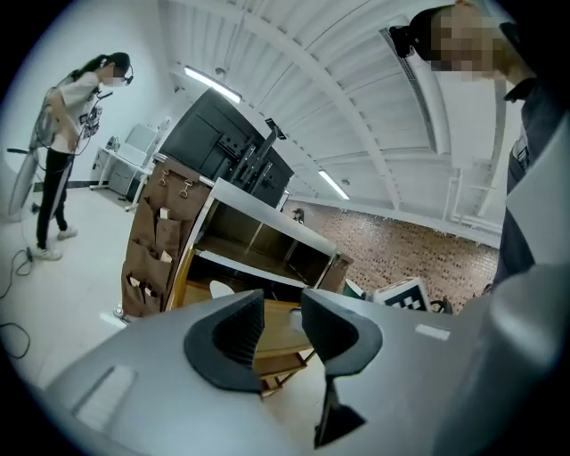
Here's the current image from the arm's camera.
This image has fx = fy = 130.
Prompt: At what distance from the camera does the point at (405, 173) appear? Round it. Use a full sentence.
Response: Measured from the camera, the point at (405, 173) is 6 ft away.

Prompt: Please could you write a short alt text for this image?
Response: Wide-angle gripper view of a bright room with two people, shelving and a large black screen.

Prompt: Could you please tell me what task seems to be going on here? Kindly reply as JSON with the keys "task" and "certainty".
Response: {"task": "unclear; a gripper with open, empty jaws is in a room with two people standing nearby", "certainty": "low"}

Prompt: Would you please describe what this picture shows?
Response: A fisheye view past a gripper's dark jaws shows a white-walled room with two people, a shelf unit with a brown pocketed organizer hanging on its side, a large black screen and a brick-patterned wall.

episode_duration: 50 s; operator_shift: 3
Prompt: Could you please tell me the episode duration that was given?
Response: 50 s

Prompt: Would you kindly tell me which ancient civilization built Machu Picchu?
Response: The Inca

